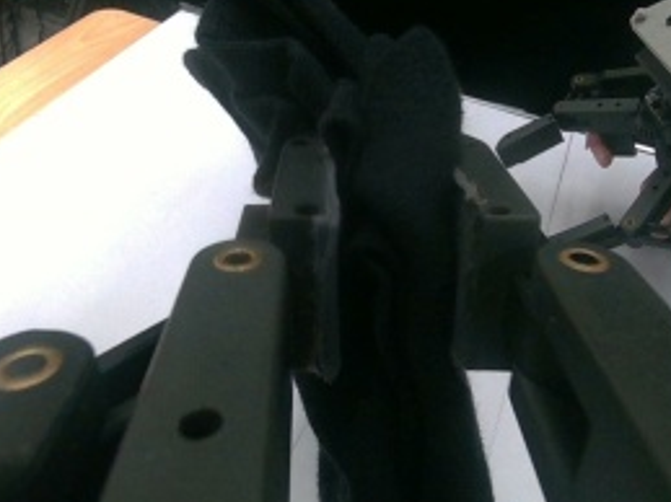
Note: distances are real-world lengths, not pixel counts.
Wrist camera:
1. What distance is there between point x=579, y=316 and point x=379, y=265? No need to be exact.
0.04 meters
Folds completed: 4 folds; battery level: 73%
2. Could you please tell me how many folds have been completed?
4 folds.
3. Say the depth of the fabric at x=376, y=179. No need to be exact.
0.10 meters
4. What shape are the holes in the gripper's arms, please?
Round.
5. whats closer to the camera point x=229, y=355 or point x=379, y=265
Point x=229, y=355
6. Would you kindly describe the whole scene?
A gripper with two dark jaws is holding a bunched piece of dark, soft material above a white surface. A wooden-looking surface shows at the upper left, and another mechanical gripper is partly visible at the right.
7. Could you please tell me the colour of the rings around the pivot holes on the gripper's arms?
Brass or gold.
